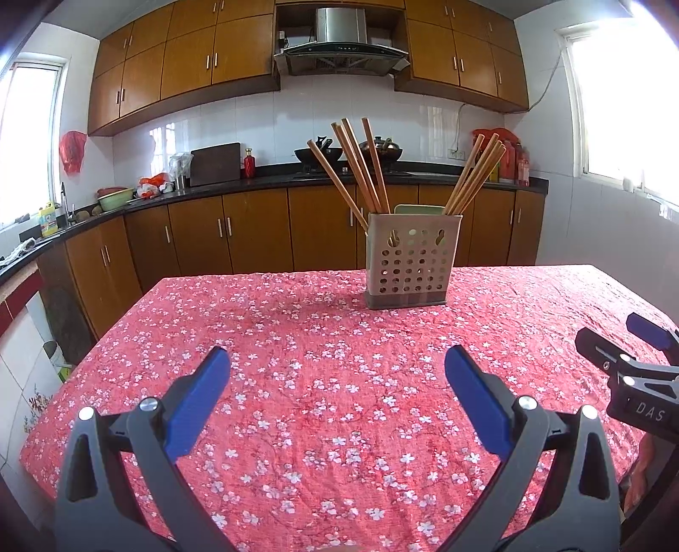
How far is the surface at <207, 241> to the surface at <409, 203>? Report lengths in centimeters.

120.2 centimeters

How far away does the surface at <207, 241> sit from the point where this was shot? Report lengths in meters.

1.389 meters

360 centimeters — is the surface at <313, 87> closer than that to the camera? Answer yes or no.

yes

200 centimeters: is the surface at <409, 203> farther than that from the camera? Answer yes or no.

no

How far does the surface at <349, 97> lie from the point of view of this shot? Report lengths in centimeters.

161.5 centimeters

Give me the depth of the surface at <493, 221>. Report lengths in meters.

1.522 meters

